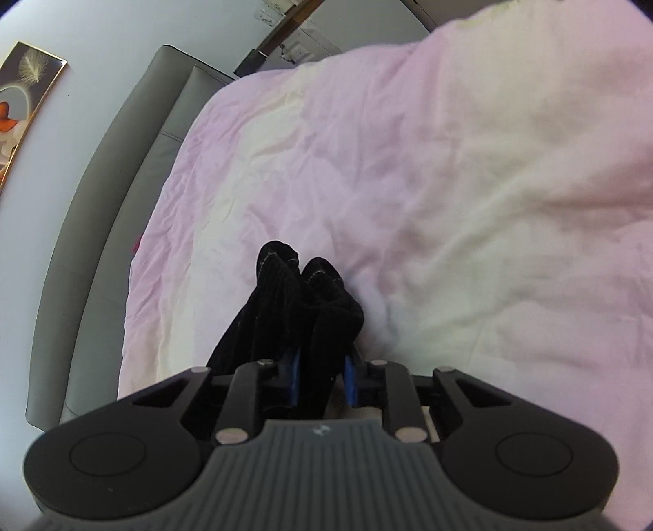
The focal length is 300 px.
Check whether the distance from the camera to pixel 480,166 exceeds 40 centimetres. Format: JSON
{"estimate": false}

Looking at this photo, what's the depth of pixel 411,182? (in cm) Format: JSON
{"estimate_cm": 18.6}

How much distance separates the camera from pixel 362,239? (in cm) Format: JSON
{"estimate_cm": 20.4}

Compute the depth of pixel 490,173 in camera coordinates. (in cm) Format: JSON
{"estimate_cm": 14.6}

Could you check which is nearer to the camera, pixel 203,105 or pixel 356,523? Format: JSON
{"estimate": "pixel 356,523"}

